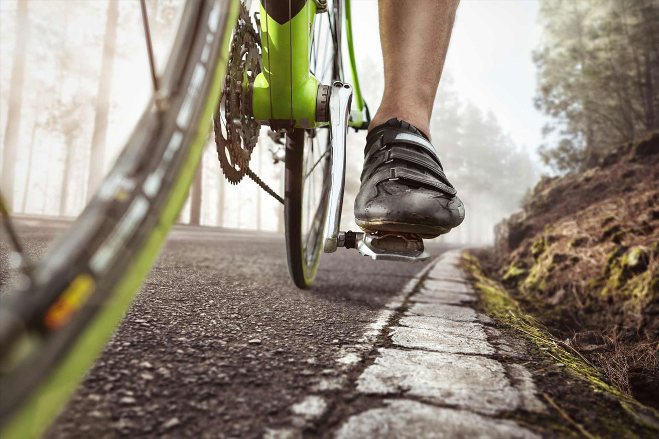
Set the gripper width for the black cycling shoe: how wide is it?
=> 4.2 inches
Give me the depth of the bicycle pedal.
=> 19.2 inches
In actual size, not how it looks in the picture, is the bicycle pedal or the crank arm bigger?
=> the crank arm
